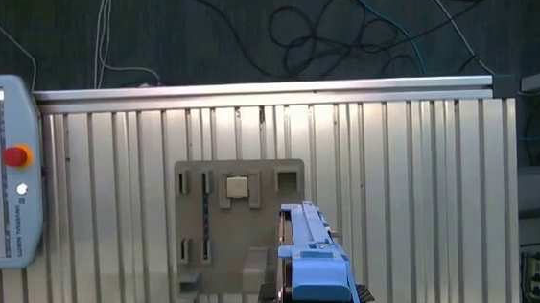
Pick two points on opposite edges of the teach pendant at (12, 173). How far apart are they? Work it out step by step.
Physical size ≈ 29.3 cm
Opposite edges: (12, 75), (12, 268)
Apparent size = 268 - 75 = 193 px
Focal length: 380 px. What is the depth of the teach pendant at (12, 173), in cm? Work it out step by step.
Distance from the camera = focal length * physical size / apparent size = 380 * 29.3 / 193 = 57.7 cm
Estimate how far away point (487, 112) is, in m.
0.619
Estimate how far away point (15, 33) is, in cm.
144.0
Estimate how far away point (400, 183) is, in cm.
61.9
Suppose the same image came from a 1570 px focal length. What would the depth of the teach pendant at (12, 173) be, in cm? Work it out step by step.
Distance from the camera = focal length * physical size / apparent size = 1570 * 29.3 / 193 = 238.3 cm
